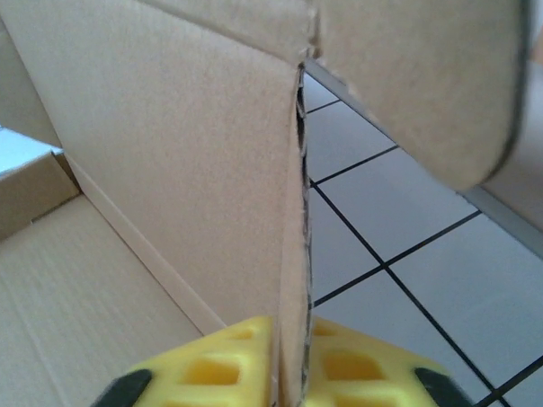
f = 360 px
Find the depth of pixel (189, 349). [millimeters] Answer: 71 mm
Where along the depth axis is pixel (485, 215), counting from the camera? [millimeters] Answer: 284 mm
Need the closer of pixel (411, 199) and pixel (202, 334) to the camera. Answer: pixel (202, 334)
